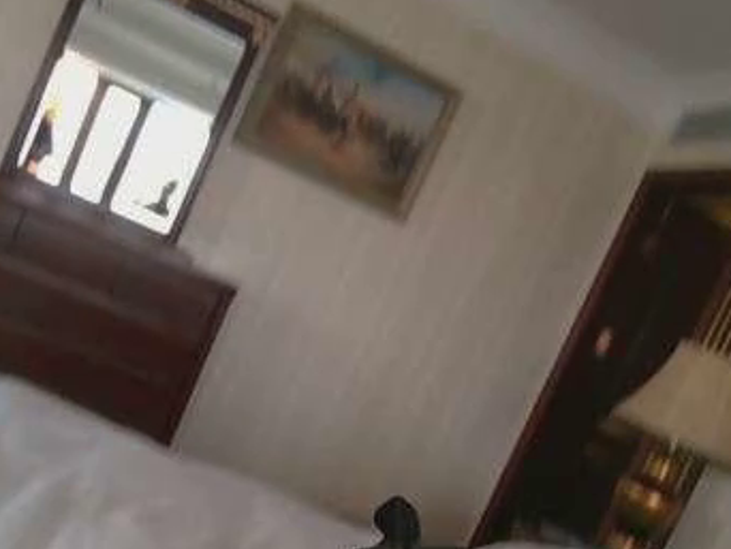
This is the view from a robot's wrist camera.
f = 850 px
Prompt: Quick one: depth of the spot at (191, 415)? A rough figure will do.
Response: Close to 138 in.

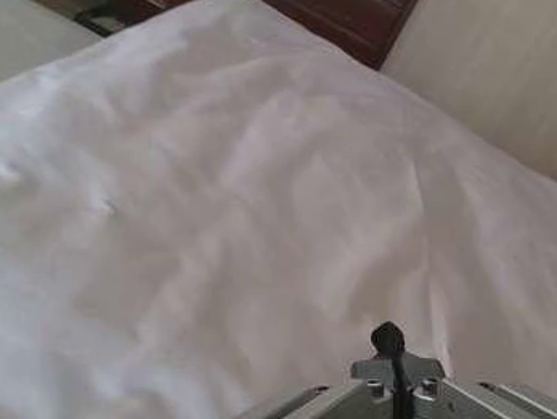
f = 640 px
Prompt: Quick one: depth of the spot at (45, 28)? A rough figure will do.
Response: Close to 46 in.

